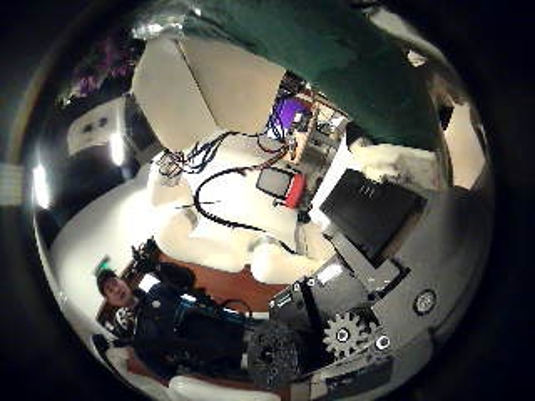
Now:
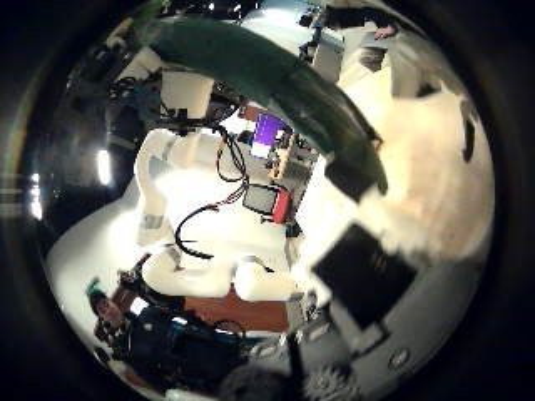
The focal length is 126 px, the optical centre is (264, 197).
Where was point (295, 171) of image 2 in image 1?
[311, 156]
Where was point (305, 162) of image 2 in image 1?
[322, 148]
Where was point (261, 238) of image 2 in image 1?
[273, 221]
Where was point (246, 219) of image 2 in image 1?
[259, 201]
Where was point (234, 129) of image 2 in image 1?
hidden
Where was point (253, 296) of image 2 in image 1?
[269, 277]
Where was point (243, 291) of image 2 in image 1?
[260, 271]
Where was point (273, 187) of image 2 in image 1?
[288, 171]
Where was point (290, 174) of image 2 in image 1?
[306, 159]
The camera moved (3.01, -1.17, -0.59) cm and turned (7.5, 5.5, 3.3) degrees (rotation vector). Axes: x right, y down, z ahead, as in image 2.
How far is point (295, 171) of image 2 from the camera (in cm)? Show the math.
In image 1: (311, 156)
Lens distortion: small
Corrected for the turn = (311, 156) rotated by (-7.5, -5.5, -3.3) degrees = (295, 172)
Shift in y = 172 - 171 = 1 px, too small to triangulate
Depth by eye: about 249.0 cm
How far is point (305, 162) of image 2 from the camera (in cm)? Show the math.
In image 1: (322, 148)
Lens distortion: too large to triangulate
Depth by eye: about 245.9 cm
